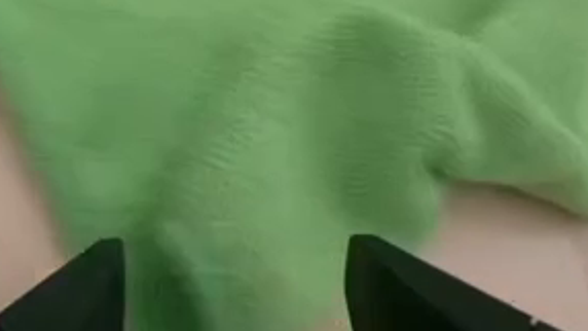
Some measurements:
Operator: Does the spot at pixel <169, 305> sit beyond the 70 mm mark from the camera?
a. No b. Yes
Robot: b
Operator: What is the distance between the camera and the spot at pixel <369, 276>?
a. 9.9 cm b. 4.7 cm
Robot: a
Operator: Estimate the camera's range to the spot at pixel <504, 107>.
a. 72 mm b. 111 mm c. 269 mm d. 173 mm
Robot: d
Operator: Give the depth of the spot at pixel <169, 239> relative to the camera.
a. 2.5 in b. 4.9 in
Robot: b
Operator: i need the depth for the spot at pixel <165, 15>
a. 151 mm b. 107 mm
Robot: a
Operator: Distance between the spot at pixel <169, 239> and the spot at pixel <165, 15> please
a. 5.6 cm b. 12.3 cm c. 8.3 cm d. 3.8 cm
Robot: a
